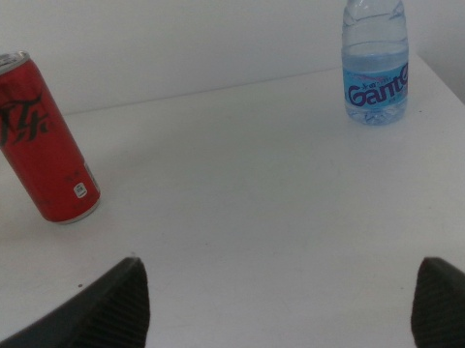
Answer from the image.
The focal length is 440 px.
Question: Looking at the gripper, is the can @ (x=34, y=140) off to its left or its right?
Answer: left

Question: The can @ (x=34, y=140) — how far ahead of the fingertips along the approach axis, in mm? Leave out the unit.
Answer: 252

